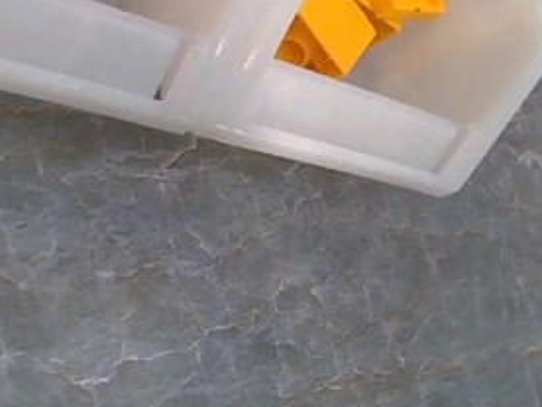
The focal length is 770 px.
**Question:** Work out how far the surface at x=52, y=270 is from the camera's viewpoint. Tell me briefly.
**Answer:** About 21.5 centimeters.

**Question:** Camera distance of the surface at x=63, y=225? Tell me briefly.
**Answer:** It's roughly 22.1 centimeters from the lens.

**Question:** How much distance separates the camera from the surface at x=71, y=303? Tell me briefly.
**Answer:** Roughly 21.7 centimeters.

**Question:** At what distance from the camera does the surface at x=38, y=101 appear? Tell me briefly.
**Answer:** I'd say 22.6 centimeters.

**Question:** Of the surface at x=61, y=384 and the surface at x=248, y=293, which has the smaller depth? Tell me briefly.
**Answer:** Pretty sure it's the surface at x=61, y=384.

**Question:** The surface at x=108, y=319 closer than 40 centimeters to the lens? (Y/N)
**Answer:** Y.

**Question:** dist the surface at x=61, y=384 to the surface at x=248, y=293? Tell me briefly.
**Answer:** That's roughly 7.5 centimeters.

